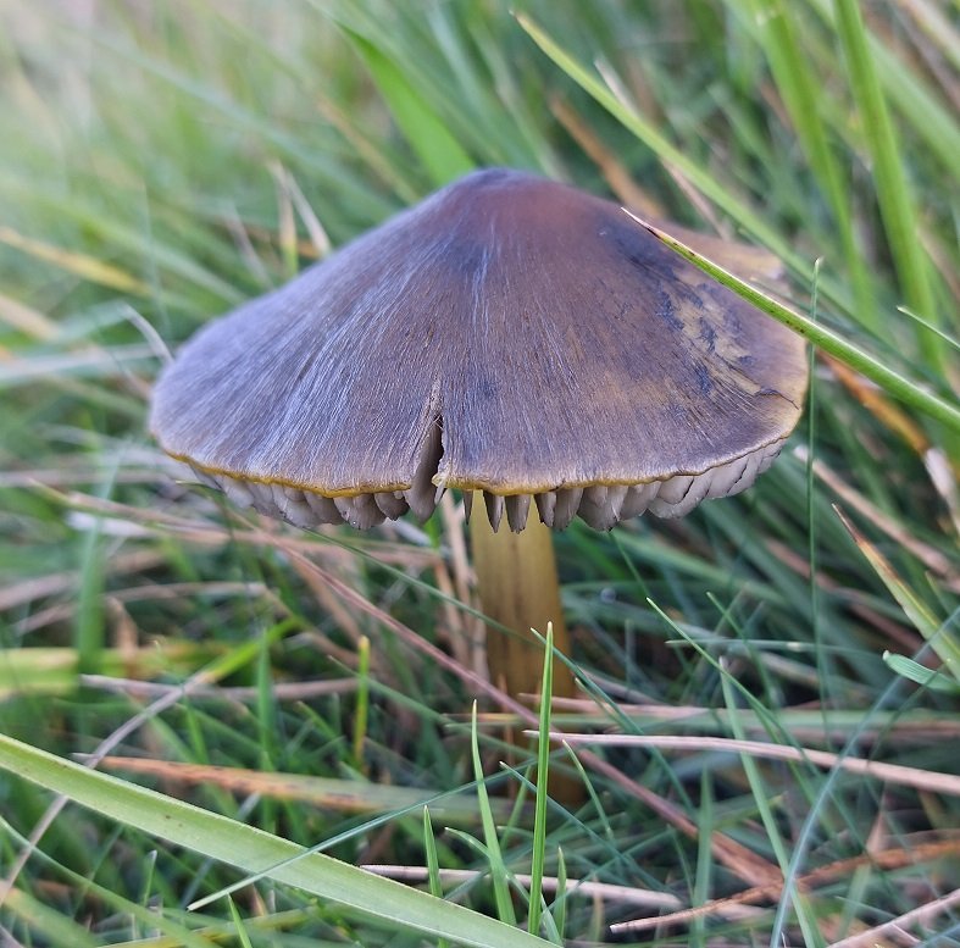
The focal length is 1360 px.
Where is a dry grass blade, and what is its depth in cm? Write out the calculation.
Position in the image: (301, 787)
Endpoints: (100, 761), (506, 816)
Apparent size = sqrt((506 - 100)^2 + (816 - 761)^2) = 410 px
Actual size ≈ 3.2 cm
Depth = focal length * actual size / apparent size = 1360 * 3.2 / 410 = 10.6 cm
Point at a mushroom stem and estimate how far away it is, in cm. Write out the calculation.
Position in the image: (519, 603)
Endpoints: (480, 493), (536, 693)
Apparent size = sqrt((536 - 480)^2 + (693 - 493)^2) = 208 px
Actual size ≈ 1.8 cm
Depth = focal length * actual size / apparent size = 1360 * 1.8 / 208 = 11.8 cm
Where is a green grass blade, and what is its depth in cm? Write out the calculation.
Position in the image: (542, 788)
Endpoints: (534, 932), (549, 622)
Apparent size = sqrt((549 - 534)^2 + (932 - 622)^2) = 310 px
Actual size ≈ 2.0 cm
Depth = focal length * actual size / apparent size = 1360 * 2.0 / 310 = 8.8 cm
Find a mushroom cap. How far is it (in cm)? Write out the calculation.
Position in the image: (488, 369)
Endpoints: (156, 393), (800, 344)
Apparent size = sqrt((800 - 156)^2 + (393 - 344)^2) = 646 px
Actual size ≈ 4.6 cm
Depth = focal length * actual size / apparent size = 1360 * 4.6 / 646 = 9.7 cm
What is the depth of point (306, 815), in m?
0.110
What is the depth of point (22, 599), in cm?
14.0
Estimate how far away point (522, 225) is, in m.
0.102
